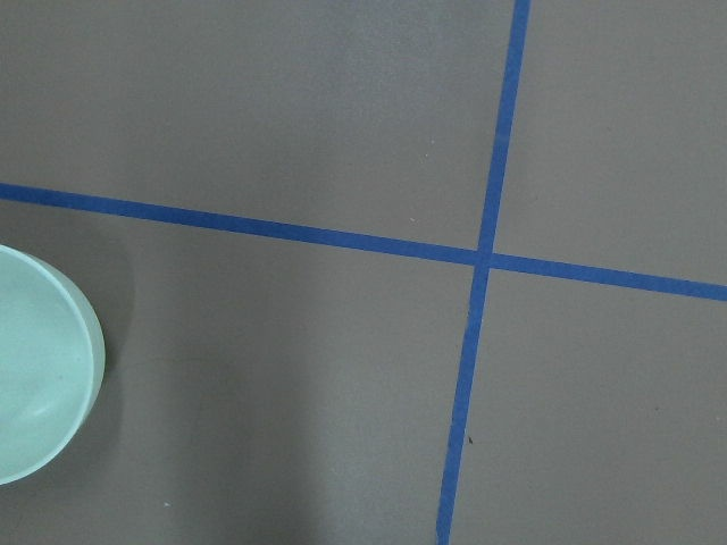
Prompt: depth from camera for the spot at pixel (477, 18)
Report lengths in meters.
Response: 0.339 meters

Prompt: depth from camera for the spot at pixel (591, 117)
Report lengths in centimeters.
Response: 34.4 centimeters

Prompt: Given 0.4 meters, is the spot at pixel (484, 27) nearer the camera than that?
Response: Yes

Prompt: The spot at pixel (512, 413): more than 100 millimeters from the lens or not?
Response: Yes

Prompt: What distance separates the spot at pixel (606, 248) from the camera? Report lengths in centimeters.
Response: 34.8 centimeters

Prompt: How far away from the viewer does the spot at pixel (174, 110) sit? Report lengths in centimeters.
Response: 33.7 centimeters

